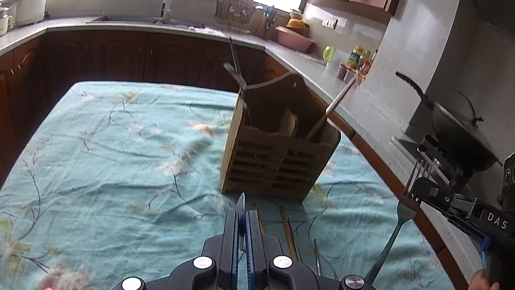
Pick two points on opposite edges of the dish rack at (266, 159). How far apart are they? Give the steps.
Real size ≈ 18.7 cm
Opposite edges: (271, 195), (297, 74)
Size in pixels = √((297 - 271)² + (195 - 74)²) = 124 px
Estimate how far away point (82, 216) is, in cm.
23.6
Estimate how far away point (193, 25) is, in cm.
136.0
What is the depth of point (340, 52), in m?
1.159
